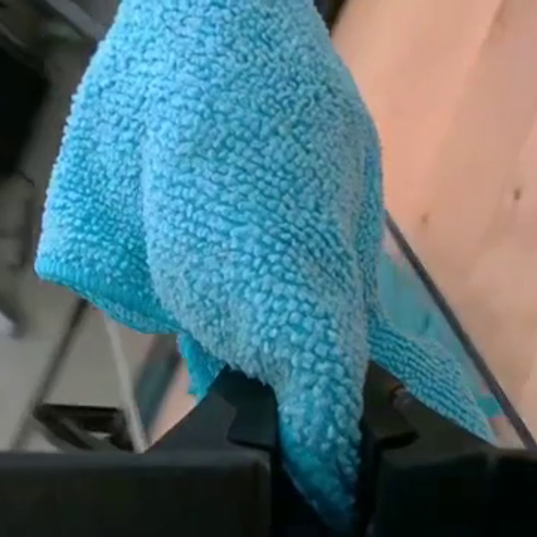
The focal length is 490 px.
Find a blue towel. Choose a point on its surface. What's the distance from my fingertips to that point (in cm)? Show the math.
Where the fingertips would meet: pixel (296, 357), depth ~ 11.0 cm
Blue towel: pixel (212, 221), depth ~ 8.3 cm
Forward = object depth - fingertip depth = 8.3 - 11.0 = -2.7 cm
Right of the fingertips ~ -1.7 cm
Down from the fingertips ~ -2.8 cm
Distance = sqrt(forward**2 + right**2 + down**2) = sqrt((-2.7)**2 + (-1.7)**2 + (-2.8)**2) = 4.2 cm
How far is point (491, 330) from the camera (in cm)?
25.6
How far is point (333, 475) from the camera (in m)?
0.067
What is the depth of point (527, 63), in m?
0.282
